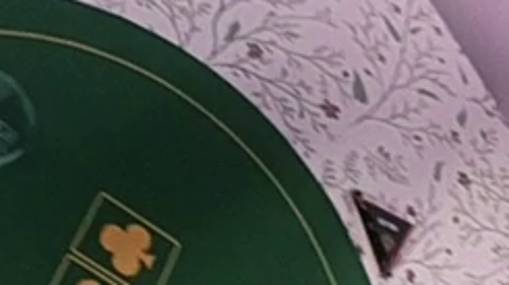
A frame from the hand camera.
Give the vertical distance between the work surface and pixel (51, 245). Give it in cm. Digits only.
0.0

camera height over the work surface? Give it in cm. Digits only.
33.1

